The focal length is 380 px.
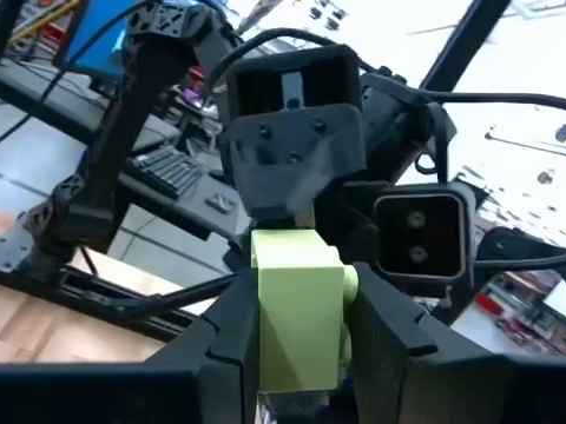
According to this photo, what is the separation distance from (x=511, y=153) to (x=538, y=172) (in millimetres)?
312

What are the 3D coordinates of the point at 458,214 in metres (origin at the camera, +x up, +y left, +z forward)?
(-0.001, -0.083, 0.187)

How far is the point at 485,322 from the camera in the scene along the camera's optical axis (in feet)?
14.225

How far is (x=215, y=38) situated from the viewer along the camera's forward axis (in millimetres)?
372

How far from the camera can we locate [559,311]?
164.19 inches

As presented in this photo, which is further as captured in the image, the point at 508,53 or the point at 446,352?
the point at 508,53

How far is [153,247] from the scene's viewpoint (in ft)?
8.576

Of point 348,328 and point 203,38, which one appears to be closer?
point 348,328

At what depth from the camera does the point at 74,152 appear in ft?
10.983

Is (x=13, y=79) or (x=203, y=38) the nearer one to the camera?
(x=203, y=38)

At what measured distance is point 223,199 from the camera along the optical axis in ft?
4.065

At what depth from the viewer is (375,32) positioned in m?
4.188

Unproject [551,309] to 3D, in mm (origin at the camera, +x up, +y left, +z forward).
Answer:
(-1040, -2855, 4190)

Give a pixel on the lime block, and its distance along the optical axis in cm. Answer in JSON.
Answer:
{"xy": [296, 309], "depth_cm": 8.8}

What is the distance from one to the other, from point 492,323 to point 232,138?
4983 mm

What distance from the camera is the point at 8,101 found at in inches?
34.80

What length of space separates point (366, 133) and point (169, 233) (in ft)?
9.136

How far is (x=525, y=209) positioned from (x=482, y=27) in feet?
13.930
